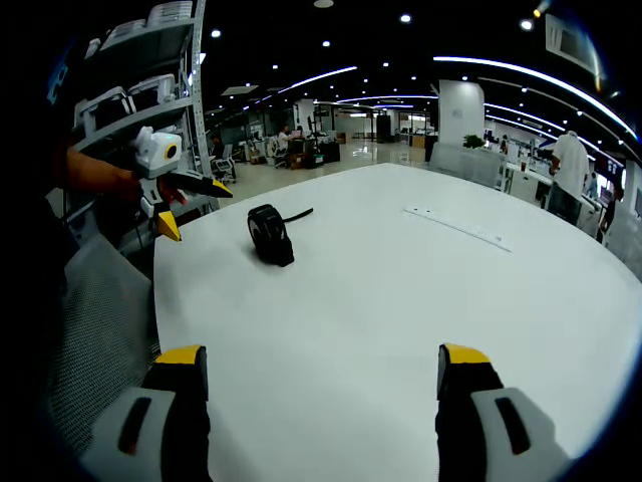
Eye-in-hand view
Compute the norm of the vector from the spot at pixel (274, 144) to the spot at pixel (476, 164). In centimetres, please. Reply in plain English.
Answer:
Best guess: 508.5 cm.
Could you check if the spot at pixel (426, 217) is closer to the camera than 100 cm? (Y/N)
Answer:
Y
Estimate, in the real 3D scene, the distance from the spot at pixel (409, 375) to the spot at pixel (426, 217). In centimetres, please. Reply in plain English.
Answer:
Estimated: 40.2 cm.
